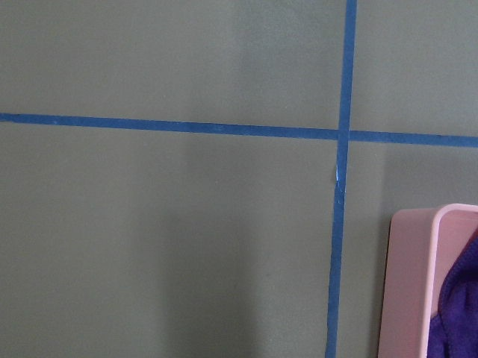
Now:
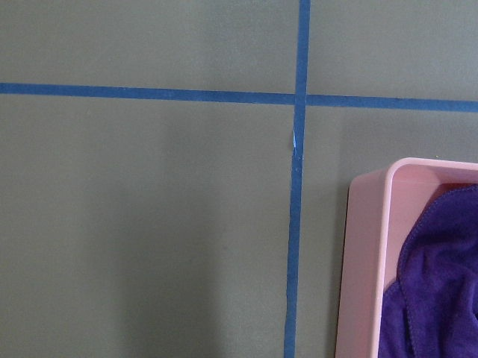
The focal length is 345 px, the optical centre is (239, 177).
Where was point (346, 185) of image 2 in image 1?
[388, 218]
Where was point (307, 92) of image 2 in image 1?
[350, 128]
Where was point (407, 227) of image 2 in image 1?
[449, 261]
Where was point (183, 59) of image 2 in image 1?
[232, 96]
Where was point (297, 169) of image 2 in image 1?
[339, 202]
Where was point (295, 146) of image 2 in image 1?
[337, 179]
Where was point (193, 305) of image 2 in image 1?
[236, 329]
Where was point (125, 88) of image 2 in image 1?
[178, 122]
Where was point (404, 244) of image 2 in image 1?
[446, 279]
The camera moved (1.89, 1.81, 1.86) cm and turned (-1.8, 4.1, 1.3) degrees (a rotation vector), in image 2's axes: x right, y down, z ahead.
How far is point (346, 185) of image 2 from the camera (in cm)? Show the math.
In image 1: (388, 218)
Lens distortion: small
Corrected for the turn = (388, 218) rotated by (1.8, -4.1, -1.3) degrees = (360, 203)
Disparity in y = 203 - 185 = 18 px
Pixels from centre = 203 - 177 = 26 px
Depth = (focal length * move down - pixels from centre * move ahead) / disparity = (345 * 1.81 - 26 * 1.86) / 18 = (624.45 - 48.36) / 18 = 576.09 / 18 = 32.0 cm
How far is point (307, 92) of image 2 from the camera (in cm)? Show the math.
In image 1: (350, 128)
Lens distortion: small
Corrected for the turn = (350, 128) rotated by (1.8, -4.1, -1.3) degrees = (323, 116)
Disparity in y = 116 - 92 = 24 px
Pixels from centre = 116 - 177 = -61 px
Depth = (focal length * move down - pixels from centre * move ahead) / disparity = (345 * 1.81 - (-61) * 1.86) / 24 = (624.45 - (-113.46)) / 24 = 737.91 / 24 = 30.7 cm
